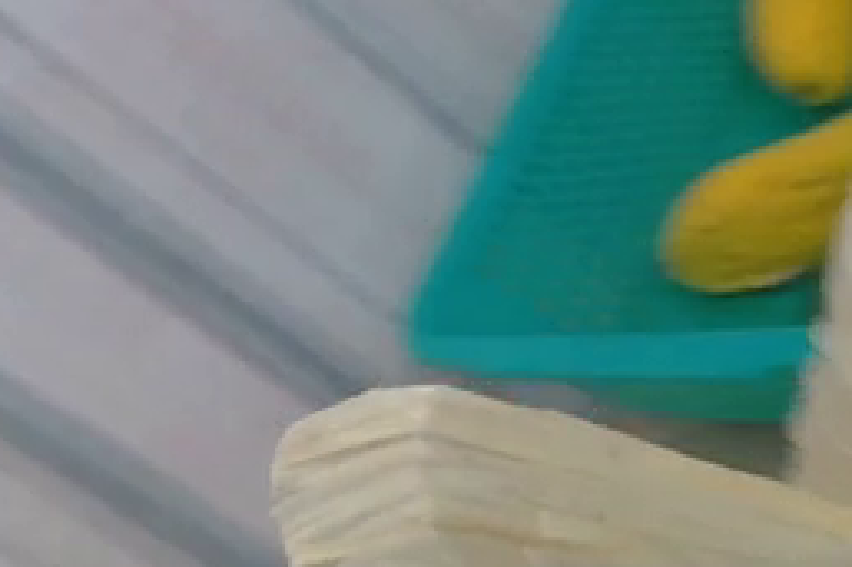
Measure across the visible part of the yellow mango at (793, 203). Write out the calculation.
Physical size: about 4.8 cm
Opposite edges: (770, 148), (818, 264)
Apparent size = sqrt((818 - 770)^2 + (264 - 148)^2) = 126 px
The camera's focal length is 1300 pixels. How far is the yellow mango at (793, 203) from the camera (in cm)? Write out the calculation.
Distance = focal length * physical size / apparent size = 1300 * 4.8 / 126 = 49.5 cm
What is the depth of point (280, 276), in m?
0.55
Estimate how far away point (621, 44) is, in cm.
59.5
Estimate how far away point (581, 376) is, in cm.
41.9
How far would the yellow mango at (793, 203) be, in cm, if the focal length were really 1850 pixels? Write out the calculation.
Distance = focal length * physical size / apparent size = 1850 * 4.8 / 126 = 70.5 cm
